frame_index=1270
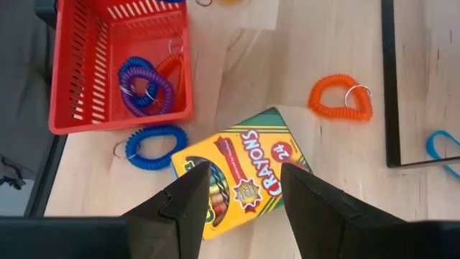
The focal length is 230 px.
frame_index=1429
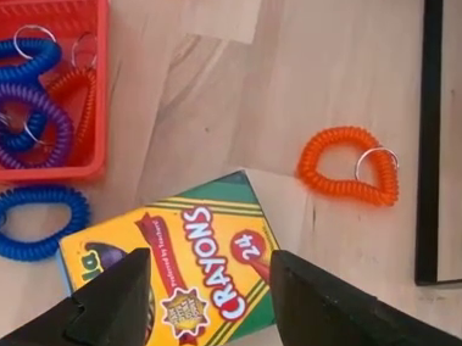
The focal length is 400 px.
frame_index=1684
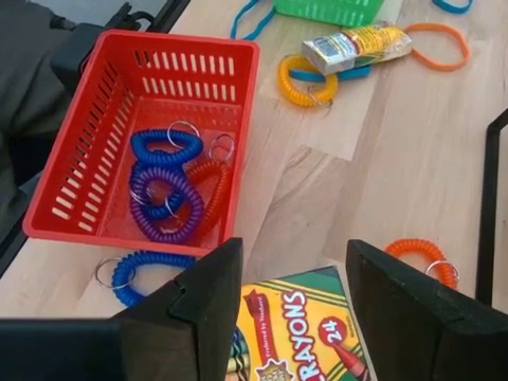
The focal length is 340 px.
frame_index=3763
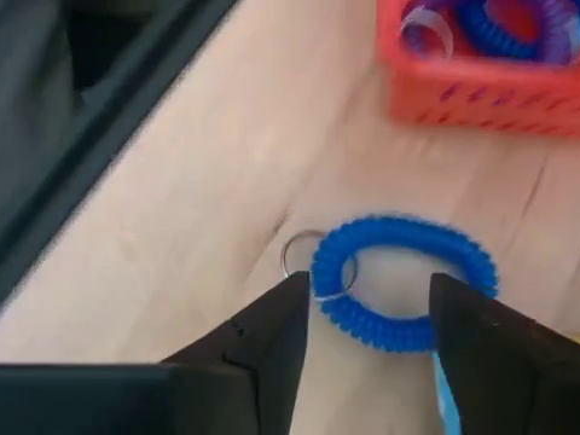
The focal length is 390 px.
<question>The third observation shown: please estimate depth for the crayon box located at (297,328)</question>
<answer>0.193m or so.</answer>
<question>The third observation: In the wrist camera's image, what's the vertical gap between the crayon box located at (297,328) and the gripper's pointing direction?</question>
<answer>0.084m down relative to the gripper axis.</answer>
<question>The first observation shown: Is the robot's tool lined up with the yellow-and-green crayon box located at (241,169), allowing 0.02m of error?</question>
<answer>No.</answer>
